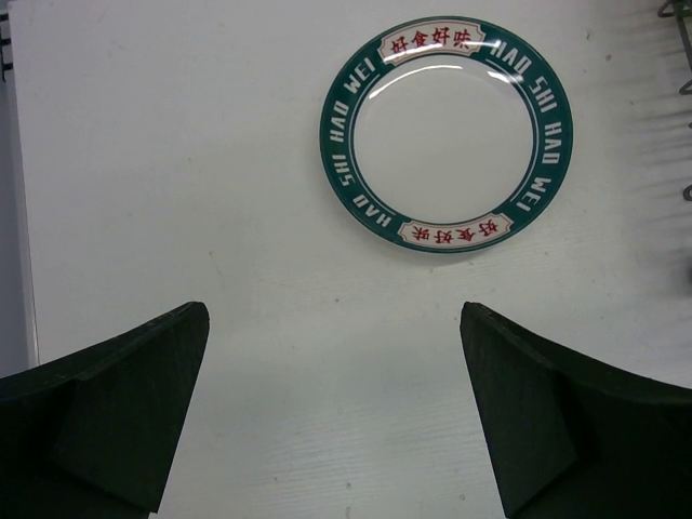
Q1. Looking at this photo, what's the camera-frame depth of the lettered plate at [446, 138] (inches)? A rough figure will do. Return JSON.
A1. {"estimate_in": 14}

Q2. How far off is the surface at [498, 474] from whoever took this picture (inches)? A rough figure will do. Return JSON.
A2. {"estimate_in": 4}

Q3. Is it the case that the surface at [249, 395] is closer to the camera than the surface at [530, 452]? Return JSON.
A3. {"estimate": false}

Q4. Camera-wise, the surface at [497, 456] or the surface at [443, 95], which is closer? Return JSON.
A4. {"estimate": "surface at [497, 456]"}

